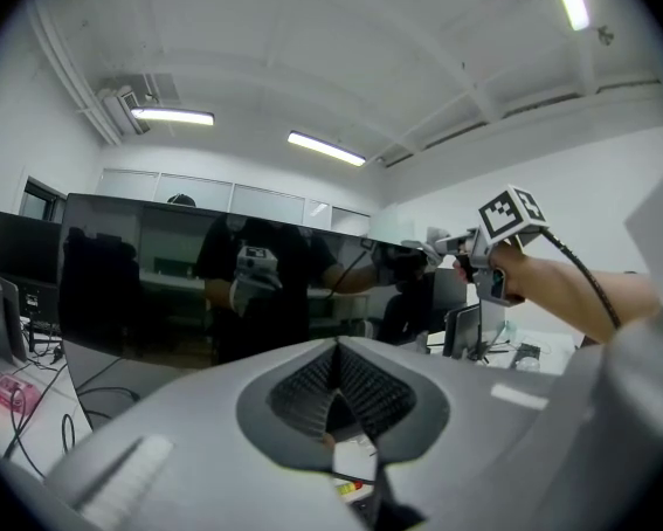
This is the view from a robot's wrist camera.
| farther target (point (x=284, y=213), point (x=309, y=92)) | point (x=284, y=213) |
| viewer distance to point (x=423, y=255) (meters) | 0.32 |
| distance point (x=367, y=221) to point (x=204, y=157) (meters) | 3.15 |
| point (x=423, y=255)–point (x=309, y=92) distance (meters) | 2.71 |
